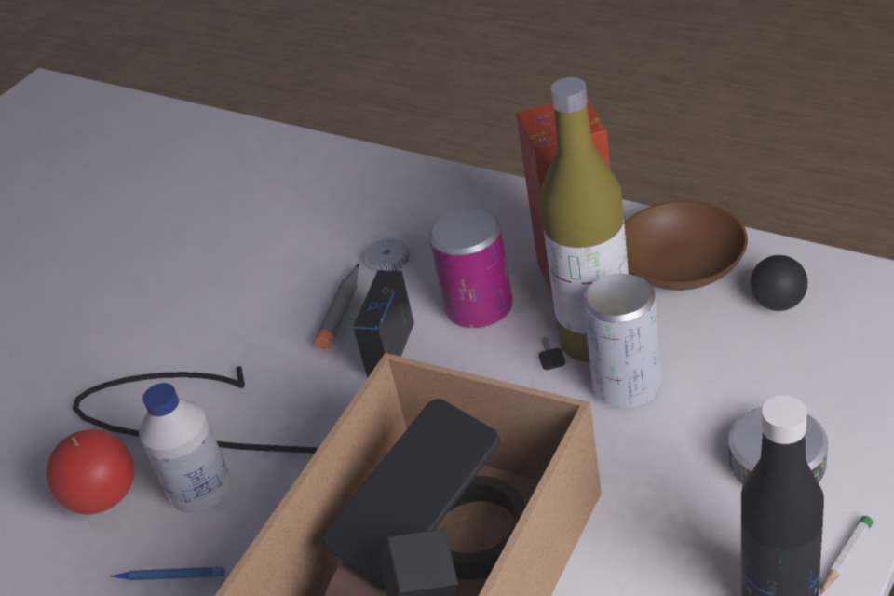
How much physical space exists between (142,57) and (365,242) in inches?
93.79

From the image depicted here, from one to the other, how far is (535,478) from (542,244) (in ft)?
0.904

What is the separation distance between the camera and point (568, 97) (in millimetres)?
1084

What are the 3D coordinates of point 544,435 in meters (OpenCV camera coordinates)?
(0.086, 0.121, 1.107)

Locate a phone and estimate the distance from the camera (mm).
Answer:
(412, 485), 1038 mm

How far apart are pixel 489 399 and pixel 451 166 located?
0.516 m

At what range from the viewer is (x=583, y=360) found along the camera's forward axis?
1264 millimetres

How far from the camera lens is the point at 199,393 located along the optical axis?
51.99 inches

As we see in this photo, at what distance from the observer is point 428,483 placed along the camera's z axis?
1.034 meters

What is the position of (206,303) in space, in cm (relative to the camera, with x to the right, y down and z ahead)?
(-27.4, 0.6, 143.2)

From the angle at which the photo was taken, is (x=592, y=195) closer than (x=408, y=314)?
Yes

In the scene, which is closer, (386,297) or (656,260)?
(386,297)

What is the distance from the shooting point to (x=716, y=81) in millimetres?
3066

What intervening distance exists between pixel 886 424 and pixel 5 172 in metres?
1.186

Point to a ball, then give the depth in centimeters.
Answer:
(778,282), 123.8 centimeters

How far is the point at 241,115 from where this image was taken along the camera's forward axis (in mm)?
1726

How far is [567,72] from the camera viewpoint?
3205 millimetres

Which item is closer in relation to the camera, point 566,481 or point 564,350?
point 566,481

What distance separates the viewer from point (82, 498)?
3.842ft
